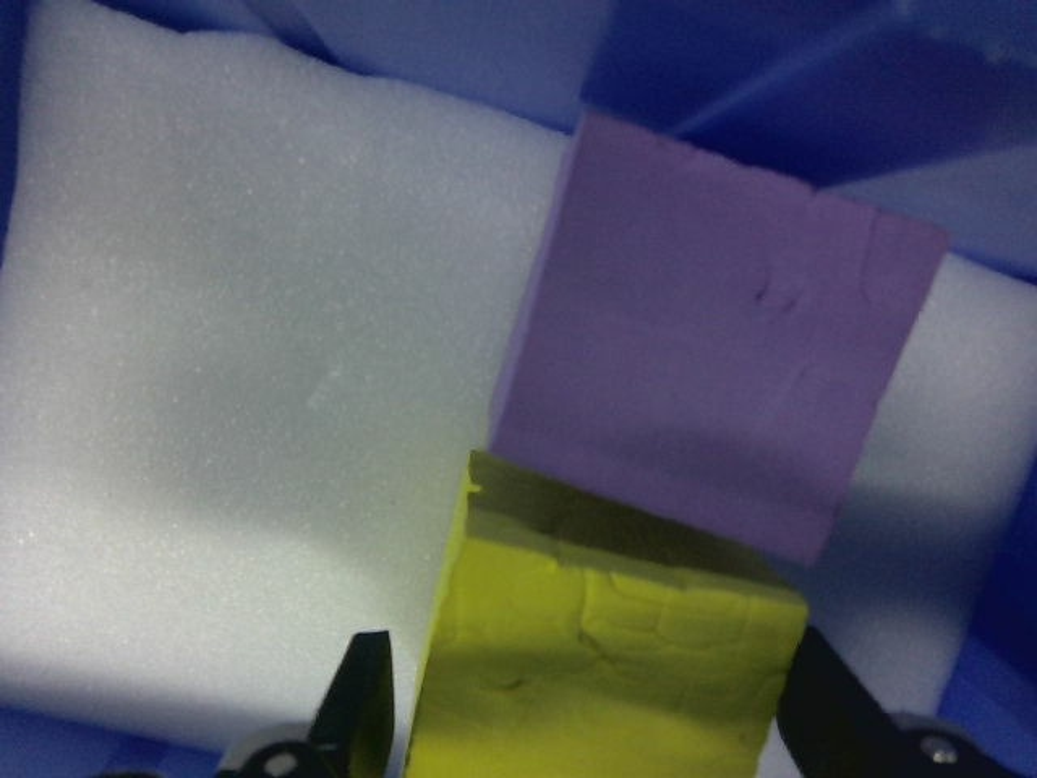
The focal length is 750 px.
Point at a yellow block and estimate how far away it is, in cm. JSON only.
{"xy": [608, 683], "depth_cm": 13.1}
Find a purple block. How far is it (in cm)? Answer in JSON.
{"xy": [721, 341], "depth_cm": 11.9}
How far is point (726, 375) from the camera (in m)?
0.120
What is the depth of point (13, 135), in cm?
16.4
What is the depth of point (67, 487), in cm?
17.9
